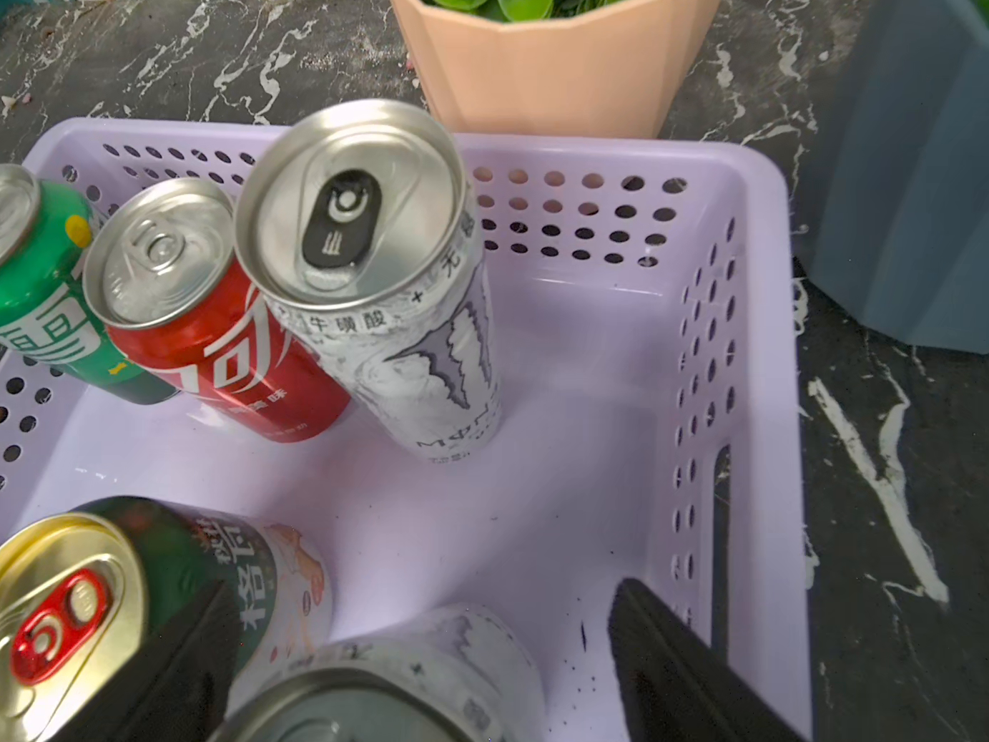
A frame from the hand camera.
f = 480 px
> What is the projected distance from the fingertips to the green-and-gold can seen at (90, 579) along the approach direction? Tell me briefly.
It's 17 millimetres.
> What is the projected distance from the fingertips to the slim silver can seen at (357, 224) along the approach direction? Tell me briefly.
It's 44 millimetres.
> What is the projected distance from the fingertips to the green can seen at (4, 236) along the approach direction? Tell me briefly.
It's 110 millimetres.
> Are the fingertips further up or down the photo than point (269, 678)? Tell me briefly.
In the photo, the fingertips appear further up.
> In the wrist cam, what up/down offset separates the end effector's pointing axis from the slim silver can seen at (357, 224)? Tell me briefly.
Approximately 59 millimetres up.
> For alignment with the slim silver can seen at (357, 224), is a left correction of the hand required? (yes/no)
Yes
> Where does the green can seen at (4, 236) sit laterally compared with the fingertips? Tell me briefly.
Approximately 158 millimetres to the left.
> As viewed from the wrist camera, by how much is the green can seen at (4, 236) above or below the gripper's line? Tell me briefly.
36 millimetres up in the tool frame.
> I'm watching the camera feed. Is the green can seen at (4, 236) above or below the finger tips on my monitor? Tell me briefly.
The green can seen at (4, 236) appears above the finger tips in the photo.
